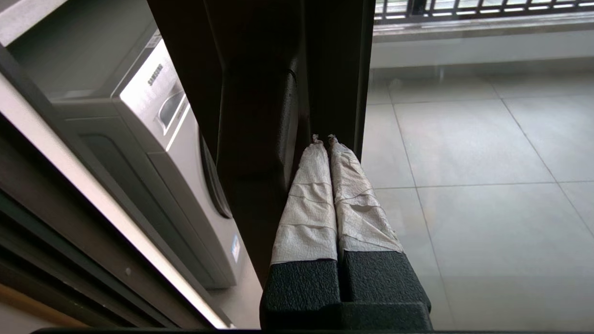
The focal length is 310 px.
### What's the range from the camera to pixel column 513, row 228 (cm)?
123.6cm

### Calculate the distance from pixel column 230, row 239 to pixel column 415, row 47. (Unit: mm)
1551mm

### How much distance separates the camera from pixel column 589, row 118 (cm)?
156.8cm

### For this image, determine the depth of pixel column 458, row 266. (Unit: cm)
115.7cm

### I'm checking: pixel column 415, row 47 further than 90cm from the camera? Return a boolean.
true

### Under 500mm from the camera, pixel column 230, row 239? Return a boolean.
false

